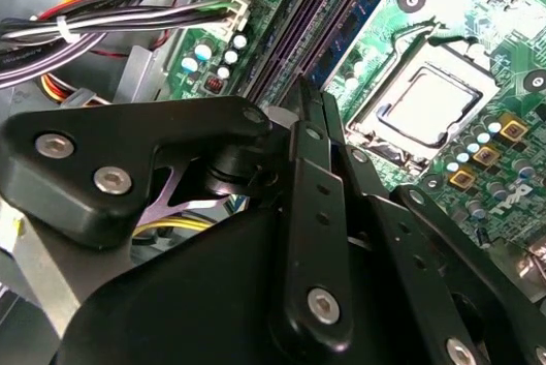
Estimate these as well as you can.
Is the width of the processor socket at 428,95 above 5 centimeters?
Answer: yep
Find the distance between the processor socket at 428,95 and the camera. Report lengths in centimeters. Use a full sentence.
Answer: Measured from the camera, the processor socket at 428,95 is 19.6 centimeters away.
